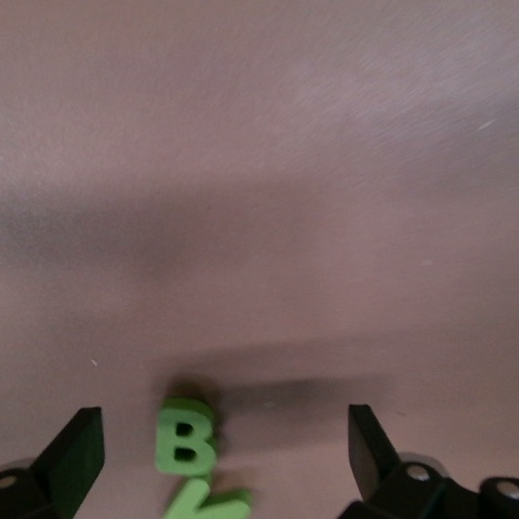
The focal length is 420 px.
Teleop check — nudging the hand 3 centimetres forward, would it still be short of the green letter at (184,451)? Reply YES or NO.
NO

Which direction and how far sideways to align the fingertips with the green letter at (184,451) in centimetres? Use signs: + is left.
2

